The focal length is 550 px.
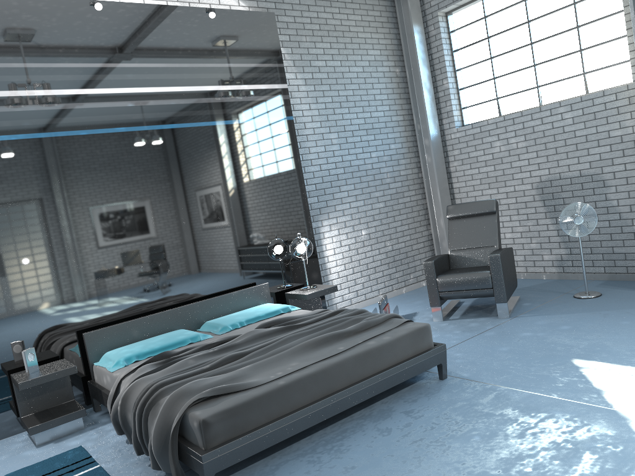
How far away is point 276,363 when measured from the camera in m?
3.52

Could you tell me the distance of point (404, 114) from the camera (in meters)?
7.35

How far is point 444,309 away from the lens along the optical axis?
584cm

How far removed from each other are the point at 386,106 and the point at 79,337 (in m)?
4.61

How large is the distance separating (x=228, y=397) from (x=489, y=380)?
71.8 inches

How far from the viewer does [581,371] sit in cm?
366

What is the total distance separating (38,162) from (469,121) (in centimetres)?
516

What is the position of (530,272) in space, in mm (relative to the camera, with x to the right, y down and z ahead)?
(2600, 420, 6713)

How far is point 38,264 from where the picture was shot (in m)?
4.52

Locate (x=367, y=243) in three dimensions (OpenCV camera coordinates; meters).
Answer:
(0.62, 0.07, 6.86)

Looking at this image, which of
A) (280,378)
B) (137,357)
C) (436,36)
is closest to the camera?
(280,378)

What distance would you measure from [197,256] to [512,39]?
4485 millimetres

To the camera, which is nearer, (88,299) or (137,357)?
(137,357)

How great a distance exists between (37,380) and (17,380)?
16 centimetres

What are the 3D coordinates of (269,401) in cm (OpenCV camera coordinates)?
(-27, 92, 309)

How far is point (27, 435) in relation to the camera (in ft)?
14.2

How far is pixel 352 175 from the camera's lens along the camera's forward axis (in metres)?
6.76

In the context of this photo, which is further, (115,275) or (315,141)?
(315,141)

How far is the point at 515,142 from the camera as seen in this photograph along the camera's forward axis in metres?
6.56

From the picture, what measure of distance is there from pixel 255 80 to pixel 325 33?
135 centimetres

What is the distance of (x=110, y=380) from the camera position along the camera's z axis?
4.18 meters

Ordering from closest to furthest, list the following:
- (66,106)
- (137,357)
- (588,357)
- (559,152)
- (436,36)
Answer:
(588,357) → (137,357) → (66,106) → (559,152) → (436,36)

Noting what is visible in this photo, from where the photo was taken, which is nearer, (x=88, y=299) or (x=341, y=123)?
(x=88, y=299)
